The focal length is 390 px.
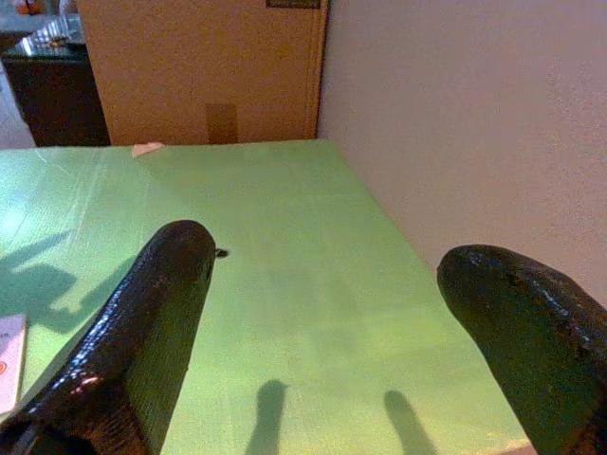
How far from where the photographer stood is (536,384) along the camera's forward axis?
0.237ft

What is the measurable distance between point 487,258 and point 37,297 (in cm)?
33.4

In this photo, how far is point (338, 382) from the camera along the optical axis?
262mm

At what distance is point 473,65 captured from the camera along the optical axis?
300 millimetres

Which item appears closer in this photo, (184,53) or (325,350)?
(325,350)

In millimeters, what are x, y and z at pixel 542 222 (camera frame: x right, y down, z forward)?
(159, -4, 252)

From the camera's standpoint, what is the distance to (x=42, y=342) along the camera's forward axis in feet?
0.873

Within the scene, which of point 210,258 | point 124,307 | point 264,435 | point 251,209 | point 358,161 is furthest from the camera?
point 358,161

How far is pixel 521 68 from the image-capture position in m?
0.259

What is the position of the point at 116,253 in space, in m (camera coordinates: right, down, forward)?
(-0.173, 0.024, 0.352)

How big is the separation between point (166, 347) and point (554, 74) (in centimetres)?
27.3

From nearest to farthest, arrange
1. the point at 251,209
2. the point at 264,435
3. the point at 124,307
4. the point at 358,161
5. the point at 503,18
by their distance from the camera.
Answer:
the point at 124,307, the point at 264,435, the point at 503,18, the point at 251,209, the point at 358,161

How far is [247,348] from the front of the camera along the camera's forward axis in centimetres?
27.6

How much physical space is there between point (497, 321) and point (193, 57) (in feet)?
1.800

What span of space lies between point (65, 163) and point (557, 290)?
55.9cm

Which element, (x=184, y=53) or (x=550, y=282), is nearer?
(x=550, y=282)

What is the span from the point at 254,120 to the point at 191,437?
1.558 ft

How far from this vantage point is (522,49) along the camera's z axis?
0.842 feet

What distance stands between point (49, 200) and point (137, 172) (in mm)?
102

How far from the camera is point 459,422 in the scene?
250 millimetres

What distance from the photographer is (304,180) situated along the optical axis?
502mm

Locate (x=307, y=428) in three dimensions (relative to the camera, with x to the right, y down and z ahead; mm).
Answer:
(3, 124, 234)

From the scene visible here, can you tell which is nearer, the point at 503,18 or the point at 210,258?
the point at 210,258
